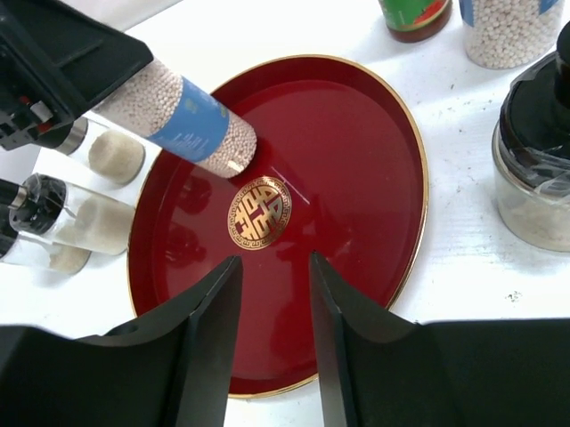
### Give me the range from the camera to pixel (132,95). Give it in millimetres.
239

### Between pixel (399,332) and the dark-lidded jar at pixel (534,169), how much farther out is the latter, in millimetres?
66

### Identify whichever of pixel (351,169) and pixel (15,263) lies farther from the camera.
pixel (15,263)

